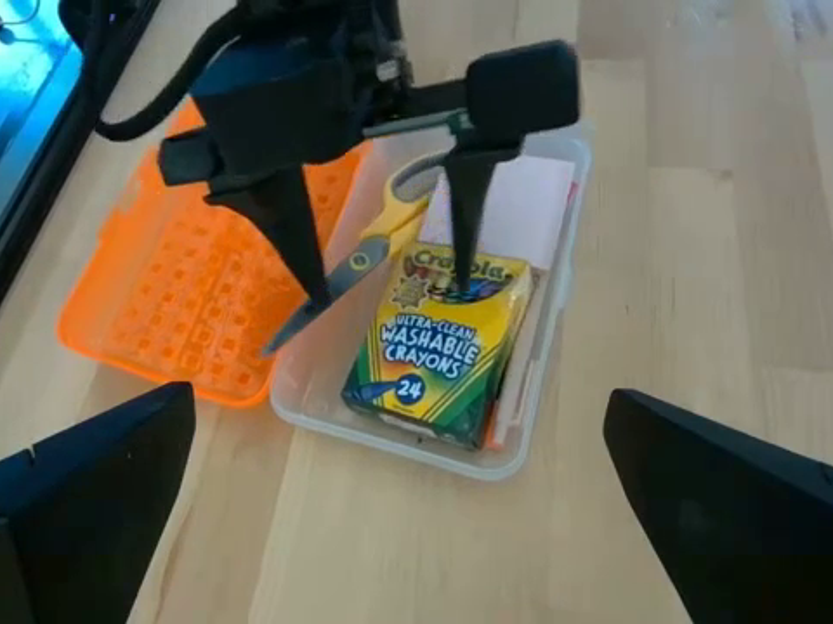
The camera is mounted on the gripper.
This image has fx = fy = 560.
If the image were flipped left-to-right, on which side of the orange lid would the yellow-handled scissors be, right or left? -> left
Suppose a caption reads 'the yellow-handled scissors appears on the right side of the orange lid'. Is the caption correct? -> yes
